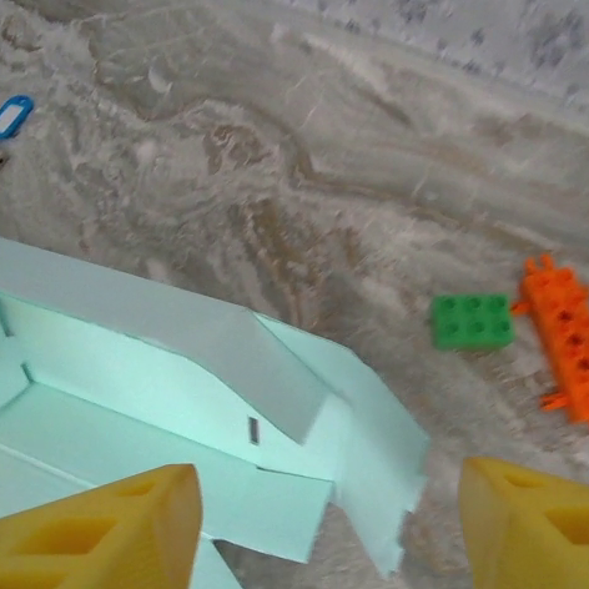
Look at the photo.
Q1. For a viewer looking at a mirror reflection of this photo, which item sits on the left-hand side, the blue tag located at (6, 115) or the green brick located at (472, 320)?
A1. The green brick.

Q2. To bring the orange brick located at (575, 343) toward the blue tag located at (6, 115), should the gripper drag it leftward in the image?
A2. Yes.

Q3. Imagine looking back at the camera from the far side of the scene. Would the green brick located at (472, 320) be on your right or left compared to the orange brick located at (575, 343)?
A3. Right.

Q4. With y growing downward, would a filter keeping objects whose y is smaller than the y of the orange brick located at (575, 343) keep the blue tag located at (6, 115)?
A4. Yes.

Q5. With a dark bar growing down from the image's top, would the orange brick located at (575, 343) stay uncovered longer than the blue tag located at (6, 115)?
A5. Yes.

